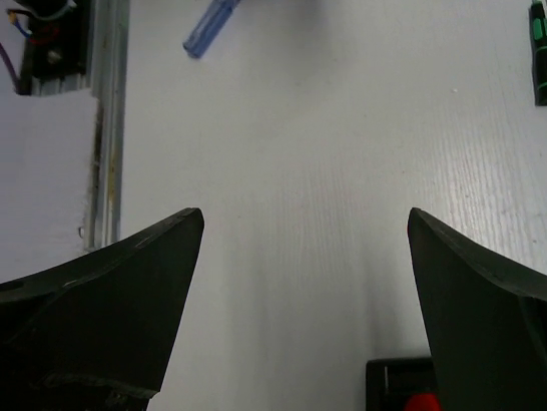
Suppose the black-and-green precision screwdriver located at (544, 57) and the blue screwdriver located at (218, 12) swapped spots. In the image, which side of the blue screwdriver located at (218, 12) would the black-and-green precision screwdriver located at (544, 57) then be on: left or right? left
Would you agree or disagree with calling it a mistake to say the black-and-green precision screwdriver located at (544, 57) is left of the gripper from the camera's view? agree
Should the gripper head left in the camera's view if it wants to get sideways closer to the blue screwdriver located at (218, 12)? yes
